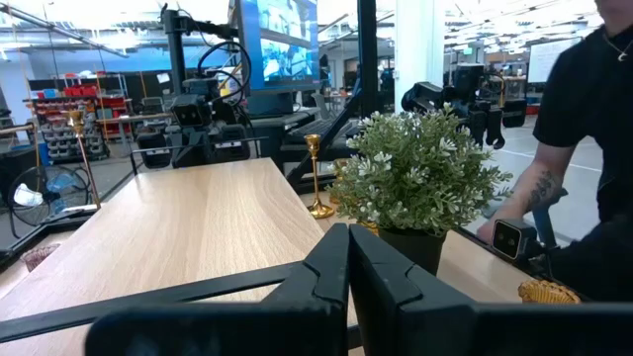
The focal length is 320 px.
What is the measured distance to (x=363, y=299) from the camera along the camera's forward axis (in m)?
0.09

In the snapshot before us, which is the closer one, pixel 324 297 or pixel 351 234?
pixel 324 297

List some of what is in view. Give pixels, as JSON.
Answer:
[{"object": "slim brass stick", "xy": [316, 178]}]

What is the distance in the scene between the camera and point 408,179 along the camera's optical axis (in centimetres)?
31.0

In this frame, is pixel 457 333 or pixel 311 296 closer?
pixel 457 333

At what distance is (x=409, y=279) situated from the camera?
67 millimetres

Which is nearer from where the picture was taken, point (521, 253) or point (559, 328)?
point (559, 328)

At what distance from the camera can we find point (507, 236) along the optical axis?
37.6 centimetres

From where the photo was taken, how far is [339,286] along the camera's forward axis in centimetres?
6.5

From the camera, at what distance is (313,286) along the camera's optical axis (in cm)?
6.4

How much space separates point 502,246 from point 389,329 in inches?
14.99

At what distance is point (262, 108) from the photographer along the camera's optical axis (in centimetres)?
169.4

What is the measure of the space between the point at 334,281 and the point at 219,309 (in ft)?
0.11

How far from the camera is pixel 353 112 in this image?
80.8cm

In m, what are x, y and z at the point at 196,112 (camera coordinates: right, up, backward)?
(-0.200, 0.112, -0.519)

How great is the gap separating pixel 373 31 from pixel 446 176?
1.680ft

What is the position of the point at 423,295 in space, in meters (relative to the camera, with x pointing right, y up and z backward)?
(0.020, -0.022, -0.061)

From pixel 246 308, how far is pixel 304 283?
0.101ft
